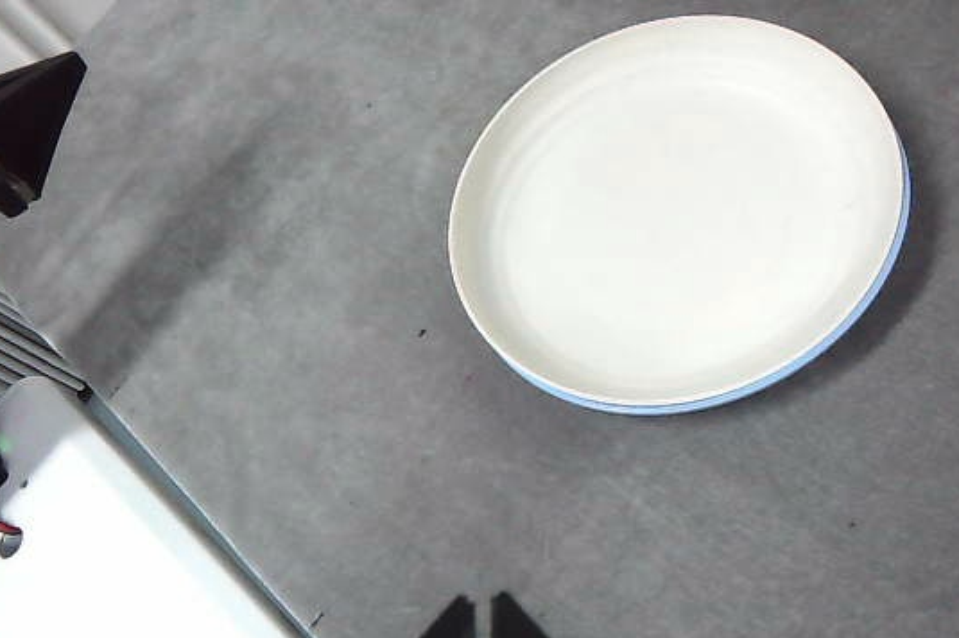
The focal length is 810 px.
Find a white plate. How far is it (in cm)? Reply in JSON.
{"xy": [680, 198], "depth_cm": 39.3}
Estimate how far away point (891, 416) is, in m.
0.324
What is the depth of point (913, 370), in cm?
32.8
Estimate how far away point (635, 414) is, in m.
0.345
